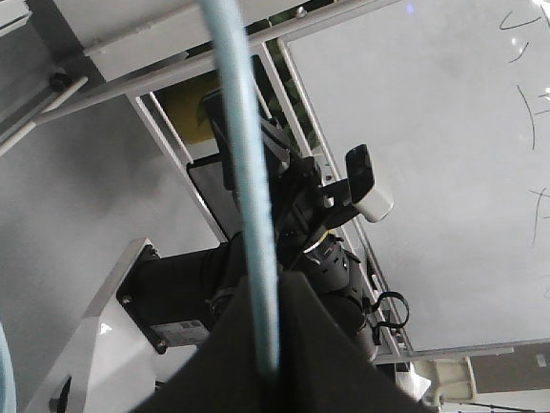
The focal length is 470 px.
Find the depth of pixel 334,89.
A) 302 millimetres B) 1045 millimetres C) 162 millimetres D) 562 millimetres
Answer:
B
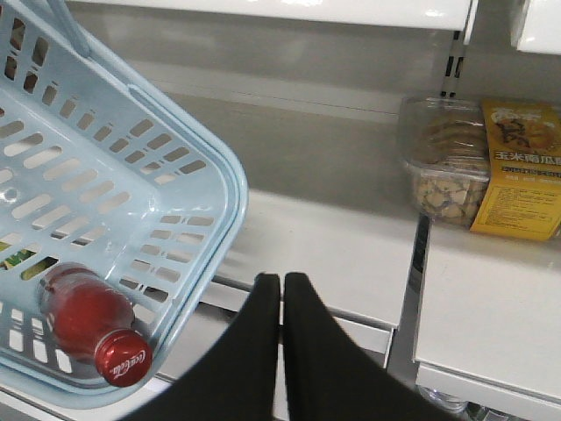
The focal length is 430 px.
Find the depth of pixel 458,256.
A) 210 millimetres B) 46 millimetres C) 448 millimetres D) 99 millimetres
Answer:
C
